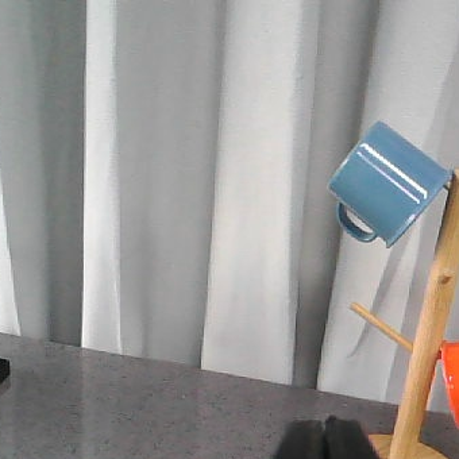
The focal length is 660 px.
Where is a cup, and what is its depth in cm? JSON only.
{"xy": [386, 181], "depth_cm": 47.0}
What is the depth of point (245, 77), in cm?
61.9
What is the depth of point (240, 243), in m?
0.687
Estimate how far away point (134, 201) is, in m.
0.679
